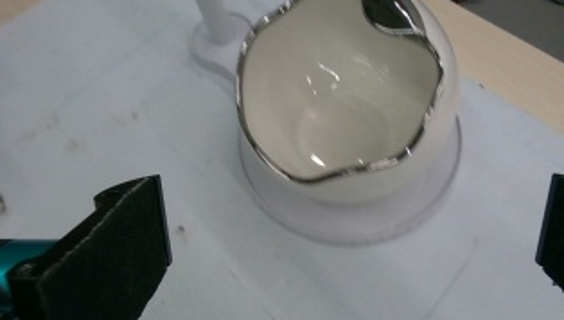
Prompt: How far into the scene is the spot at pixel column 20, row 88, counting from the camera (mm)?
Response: 376

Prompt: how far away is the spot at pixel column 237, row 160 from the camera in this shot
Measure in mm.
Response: 309

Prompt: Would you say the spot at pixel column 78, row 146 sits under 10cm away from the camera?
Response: nope

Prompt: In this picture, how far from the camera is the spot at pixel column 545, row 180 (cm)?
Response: 27

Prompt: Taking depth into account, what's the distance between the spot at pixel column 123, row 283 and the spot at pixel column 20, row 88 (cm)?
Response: 38

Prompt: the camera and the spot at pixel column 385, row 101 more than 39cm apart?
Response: nope

